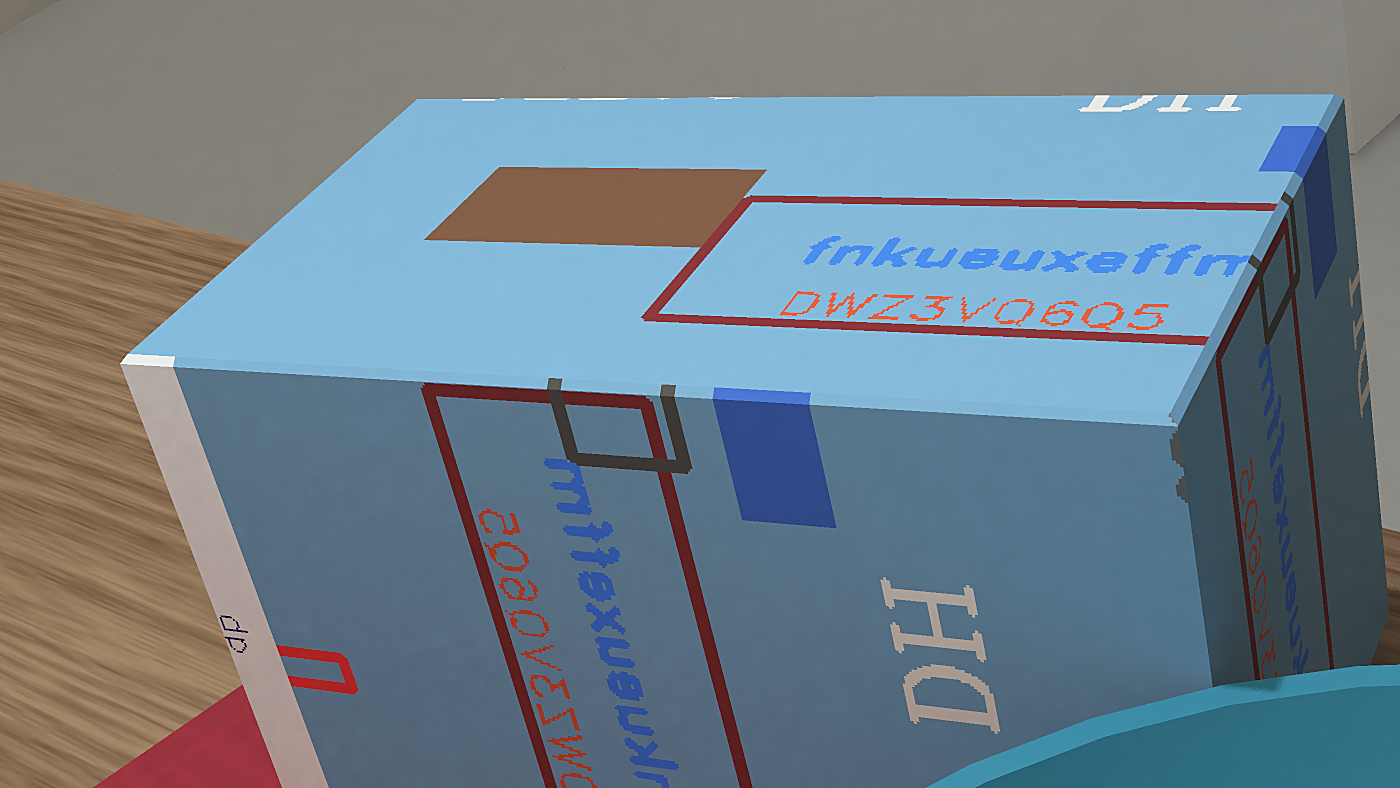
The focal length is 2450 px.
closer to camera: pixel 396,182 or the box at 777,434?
The box at 777,434
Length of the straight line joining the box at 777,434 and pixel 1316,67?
81.0 inches
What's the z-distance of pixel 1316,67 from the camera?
86.2 inches
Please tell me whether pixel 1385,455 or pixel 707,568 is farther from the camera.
Pixel 1385,455
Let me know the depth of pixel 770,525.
9.3 inches
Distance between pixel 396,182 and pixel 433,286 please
1.2 inches
